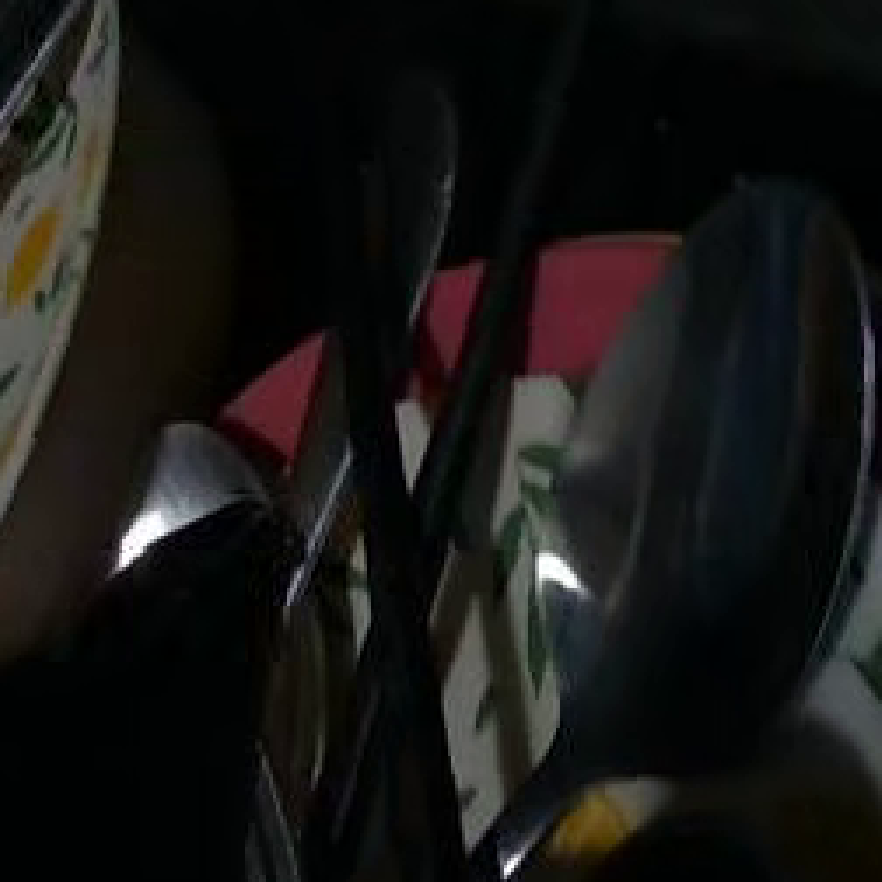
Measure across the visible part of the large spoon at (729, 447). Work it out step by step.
Physical span ≈ 6.1 cm
Opposite edges: (643, 775), (800, 184)
Span in the image = sqrt((800 - 643)^2 + (775 - 184)^2) = 611 px
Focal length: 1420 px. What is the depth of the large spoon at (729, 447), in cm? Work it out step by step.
Distance = focal length * physical span / span in the image = 1420 * 6.1 / 611 = 14.2 cm
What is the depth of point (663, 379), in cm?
14.7
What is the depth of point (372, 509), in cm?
17.3
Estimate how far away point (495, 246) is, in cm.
18.0
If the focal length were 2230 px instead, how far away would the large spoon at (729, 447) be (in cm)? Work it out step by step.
Distance = focal length * physical span / span in the image = 2230 * 6.1 / 611 = 22.3 cm
